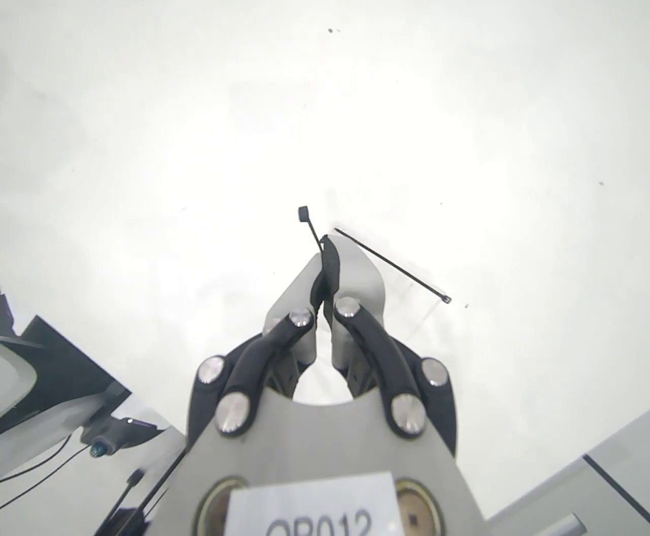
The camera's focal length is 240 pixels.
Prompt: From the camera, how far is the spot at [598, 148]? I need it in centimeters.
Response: The depth is 16.9 centimeters.

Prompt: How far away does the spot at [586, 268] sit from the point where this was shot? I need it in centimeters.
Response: Roughly 18.5 centimeters from the viewpoint.

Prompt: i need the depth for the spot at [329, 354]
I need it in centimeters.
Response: About 21.1 centimeters from the camera.

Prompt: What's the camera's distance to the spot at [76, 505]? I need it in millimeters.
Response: About 1324 millimeters.

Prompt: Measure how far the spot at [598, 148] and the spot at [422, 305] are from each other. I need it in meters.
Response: About 0.173 meters apart.

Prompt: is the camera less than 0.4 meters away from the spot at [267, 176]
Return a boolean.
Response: true

